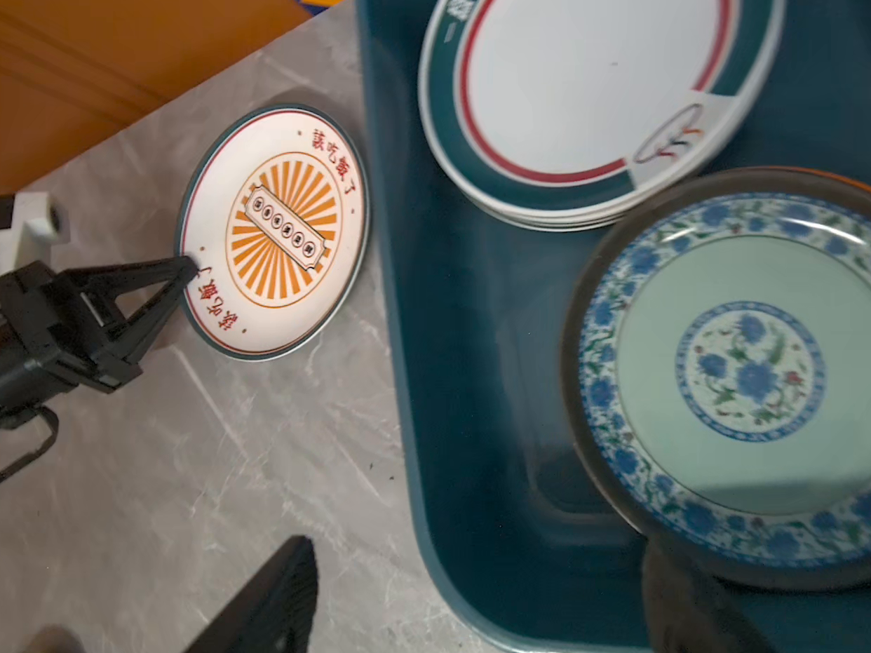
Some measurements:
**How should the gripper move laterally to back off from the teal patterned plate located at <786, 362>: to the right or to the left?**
left

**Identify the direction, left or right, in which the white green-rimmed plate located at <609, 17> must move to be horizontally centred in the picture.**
left

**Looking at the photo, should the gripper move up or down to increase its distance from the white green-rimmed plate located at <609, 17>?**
down

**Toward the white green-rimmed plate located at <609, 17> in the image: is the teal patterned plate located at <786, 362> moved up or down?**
up

